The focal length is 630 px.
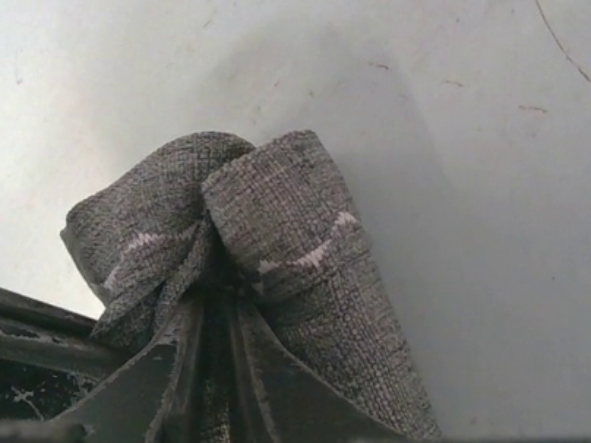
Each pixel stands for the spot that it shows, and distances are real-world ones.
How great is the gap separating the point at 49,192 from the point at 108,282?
10.7 cm

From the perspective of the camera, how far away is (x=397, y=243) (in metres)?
0.136

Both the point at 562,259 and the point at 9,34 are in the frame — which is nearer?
the point at 562,259

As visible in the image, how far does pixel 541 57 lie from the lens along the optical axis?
0.395ft

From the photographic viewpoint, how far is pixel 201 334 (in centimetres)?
12.1

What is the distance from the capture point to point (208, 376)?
12.4cm

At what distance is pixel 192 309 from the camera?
0.126 metres

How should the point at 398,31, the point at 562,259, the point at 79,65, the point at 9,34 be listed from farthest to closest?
the point at 9,34 → the point at 79,65 → the point at 398,31 → the point at 562,259

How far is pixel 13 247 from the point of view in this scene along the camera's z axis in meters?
0.237

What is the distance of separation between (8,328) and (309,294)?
5.7 cm

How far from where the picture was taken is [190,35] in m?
0.180

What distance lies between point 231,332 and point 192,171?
3.3cm

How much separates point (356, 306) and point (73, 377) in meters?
0.056

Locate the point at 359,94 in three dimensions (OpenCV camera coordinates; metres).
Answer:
(0.014, -0.028, 0.144)

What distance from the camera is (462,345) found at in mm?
126

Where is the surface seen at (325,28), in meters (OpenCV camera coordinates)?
(0.007, -0.045, 0.151)

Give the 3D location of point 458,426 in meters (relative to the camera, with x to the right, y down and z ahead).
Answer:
(0.031, 0.040, 0.125)

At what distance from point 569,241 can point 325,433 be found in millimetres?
65

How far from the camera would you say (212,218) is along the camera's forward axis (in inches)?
4.83

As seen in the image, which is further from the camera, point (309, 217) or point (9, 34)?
point (9, 34)

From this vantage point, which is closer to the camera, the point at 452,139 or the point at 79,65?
the point at 452,139

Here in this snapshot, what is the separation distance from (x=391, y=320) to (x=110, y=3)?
0.145 metres

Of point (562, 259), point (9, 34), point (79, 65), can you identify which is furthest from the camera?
point (9, 34)
